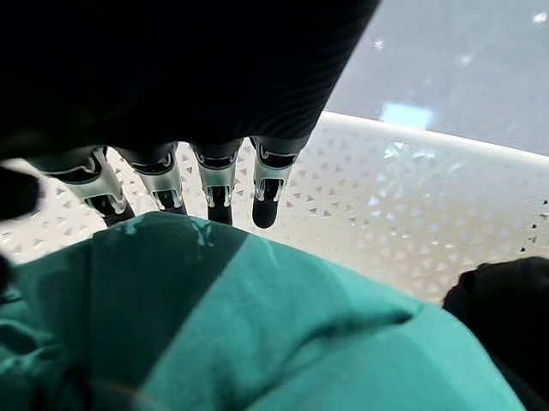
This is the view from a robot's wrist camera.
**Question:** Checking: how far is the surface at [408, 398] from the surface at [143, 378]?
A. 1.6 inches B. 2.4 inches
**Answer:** B.

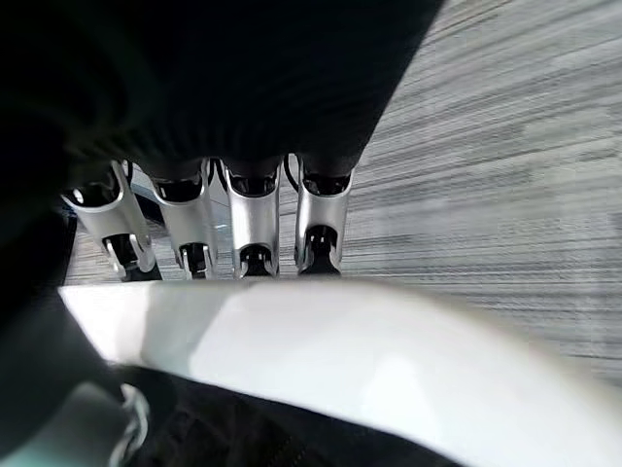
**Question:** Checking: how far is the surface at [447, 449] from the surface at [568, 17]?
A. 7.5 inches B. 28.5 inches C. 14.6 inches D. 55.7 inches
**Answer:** B.

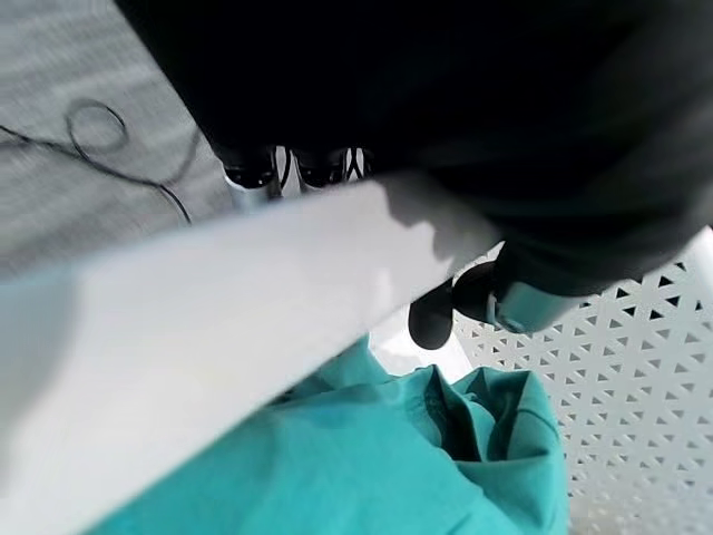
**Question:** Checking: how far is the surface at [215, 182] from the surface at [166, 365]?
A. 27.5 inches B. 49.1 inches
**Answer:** A.

